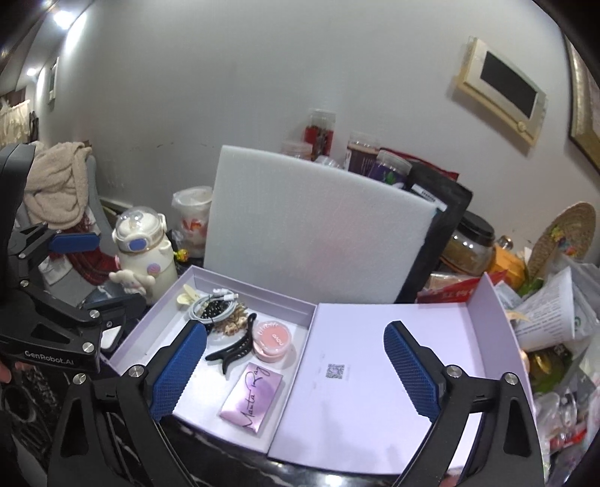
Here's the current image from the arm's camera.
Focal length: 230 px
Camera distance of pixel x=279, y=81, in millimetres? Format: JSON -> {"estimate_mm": 412}
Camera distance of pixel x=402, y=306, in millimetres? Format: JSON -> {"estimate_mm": 286}
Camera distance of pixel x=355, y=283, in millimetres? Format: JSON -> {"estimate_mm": 313}
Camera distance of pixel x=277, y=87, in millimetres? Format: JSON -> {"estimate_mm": 421}
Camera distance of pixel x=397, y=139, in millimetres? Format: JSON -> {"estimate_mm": 402}
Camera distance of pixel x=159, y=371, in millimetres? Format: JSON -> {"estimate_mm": 67}
